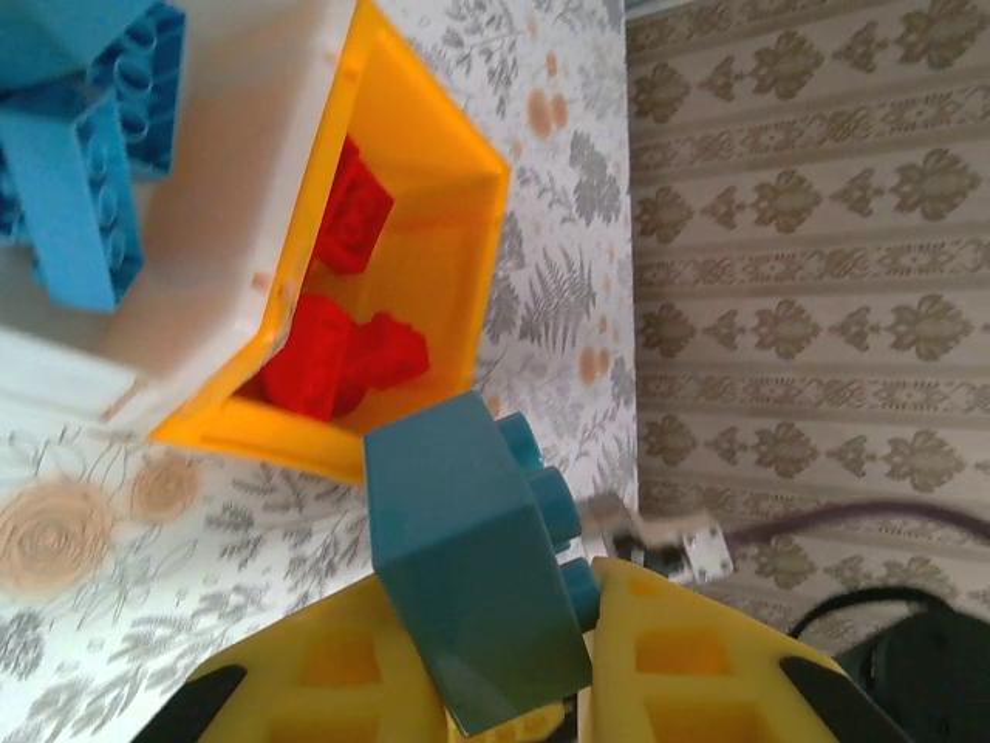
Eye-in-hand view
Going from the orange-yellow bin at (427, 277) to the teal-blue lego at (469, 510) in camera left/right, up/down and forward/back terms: 0.034 m to the right, 0.064 m down and 0.249 m back.
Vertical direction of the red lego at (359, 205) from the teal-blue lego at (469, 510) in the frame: up
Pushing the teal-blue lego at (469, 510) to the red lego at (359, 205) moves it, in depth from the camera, farther
